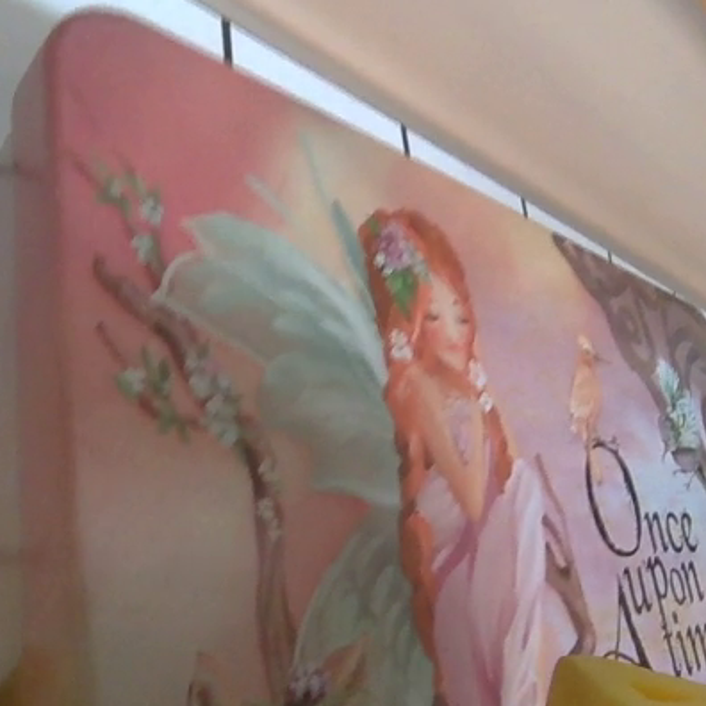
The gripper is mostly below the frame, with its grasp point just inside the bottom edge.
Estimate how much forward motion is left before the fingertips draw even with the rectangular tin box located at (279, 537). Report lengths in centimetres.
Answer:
0.8
